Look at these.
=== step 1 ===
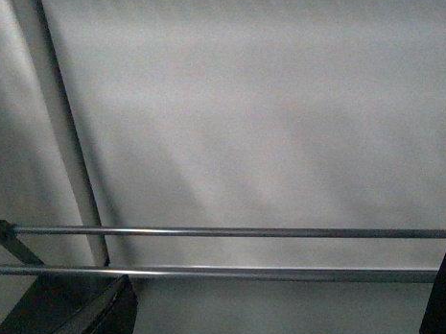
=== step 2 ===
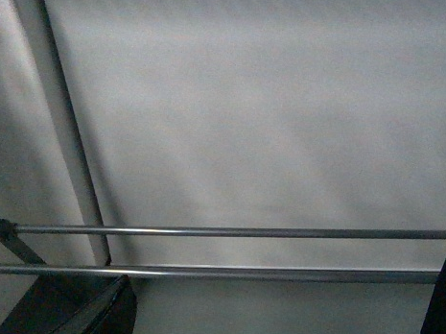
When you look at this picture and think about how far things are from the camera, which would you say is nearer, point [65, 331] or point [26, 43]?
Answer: point [65, 331]
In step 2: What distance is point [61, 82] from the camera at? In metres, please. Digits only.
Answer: 1.230
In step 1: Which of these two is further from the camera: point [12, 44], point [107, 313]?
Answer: point [12, 44]
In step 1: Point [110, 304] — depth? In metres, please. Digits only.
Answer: 0.087
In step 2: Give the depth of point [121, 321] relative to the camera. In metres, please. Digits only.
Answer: 0.088
